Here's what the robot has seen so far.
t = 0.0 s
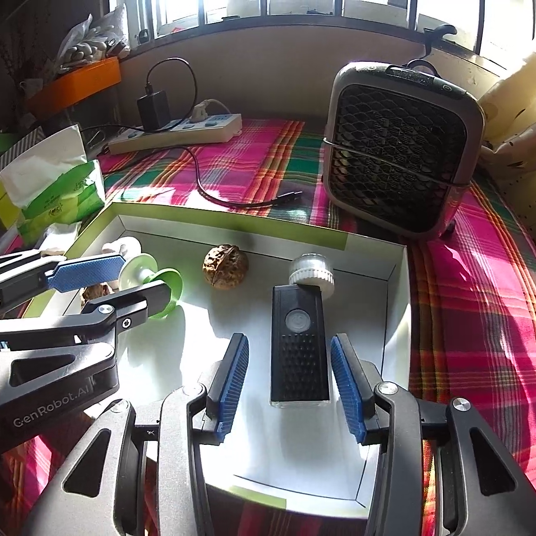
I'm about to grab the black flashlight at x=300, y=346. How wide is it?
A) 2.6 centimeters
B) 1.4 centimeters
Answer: A
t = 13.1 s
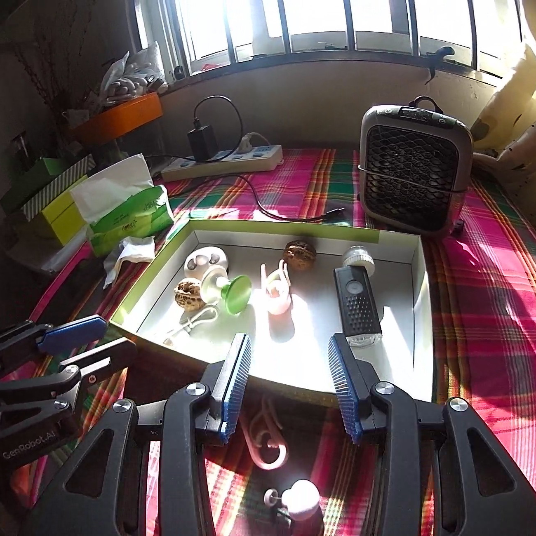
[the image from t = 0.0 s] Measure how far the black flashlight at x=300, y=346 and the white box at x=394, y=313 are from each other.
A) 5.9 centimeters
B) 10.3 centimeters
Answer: A
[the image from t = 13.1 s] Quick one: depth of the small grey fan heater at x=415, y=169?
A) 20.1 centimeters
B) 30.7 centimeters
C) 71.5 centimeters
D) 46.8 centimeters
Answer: A
